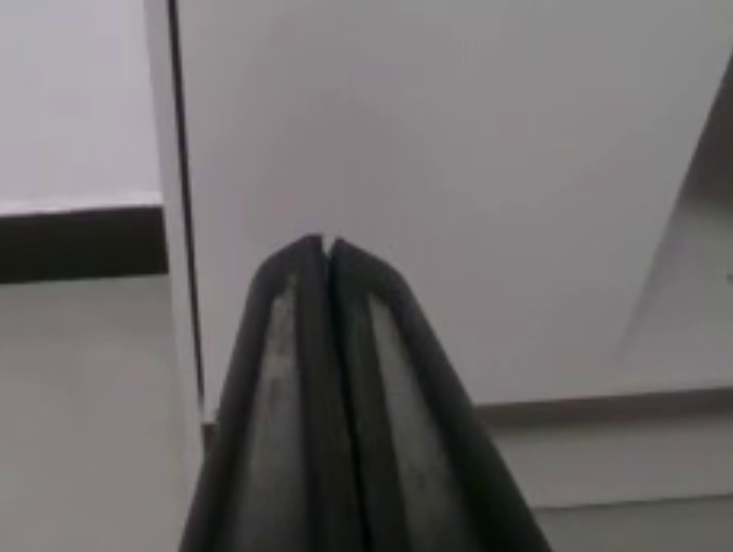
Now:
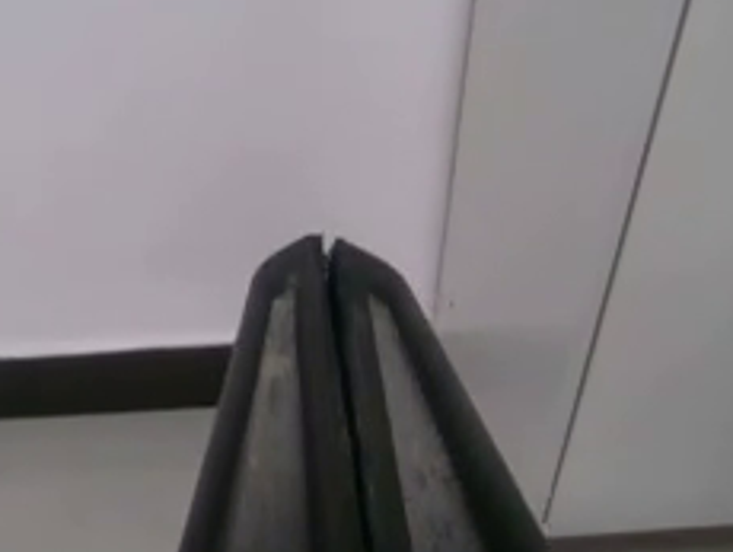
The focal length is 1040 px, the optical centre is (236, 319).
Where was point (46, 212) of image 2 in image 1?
out of view
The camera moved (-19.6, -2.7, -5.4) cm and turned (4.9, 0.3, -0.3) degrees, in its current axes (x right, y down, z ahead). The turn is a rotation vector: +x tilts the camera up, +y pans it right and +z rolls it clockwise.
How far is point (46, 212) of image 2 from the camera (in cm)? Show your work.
In image 1: out of view, so can't triangulate
Depth by eye ≈ 67.4 cm
